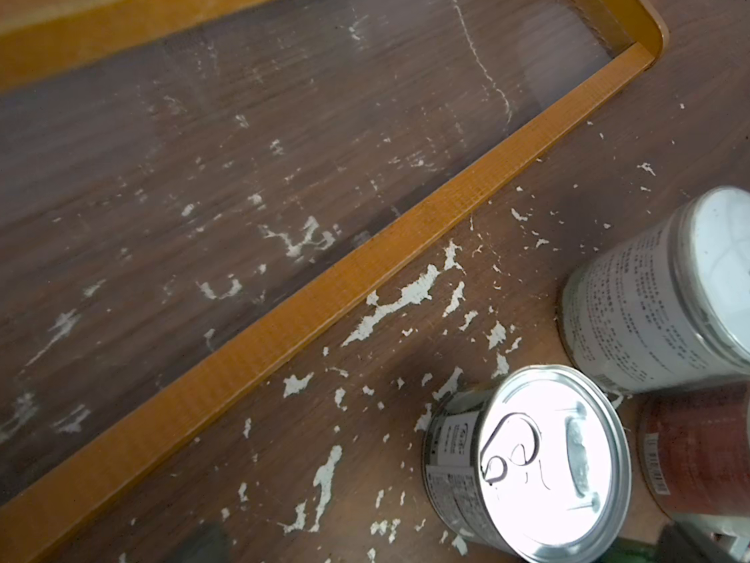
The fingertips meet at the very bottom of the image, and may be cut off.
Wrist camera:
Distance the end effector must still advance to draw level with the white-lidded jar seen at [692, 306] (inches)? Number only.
4.5

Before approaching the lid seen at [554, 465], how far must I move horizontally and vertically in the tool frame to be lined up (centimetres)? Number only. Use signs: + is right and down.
[+4.8, +5.5]

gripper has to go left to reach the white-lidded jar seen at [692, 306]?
nope

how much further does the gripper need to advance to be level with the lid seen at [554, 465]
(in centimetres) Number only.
7.2

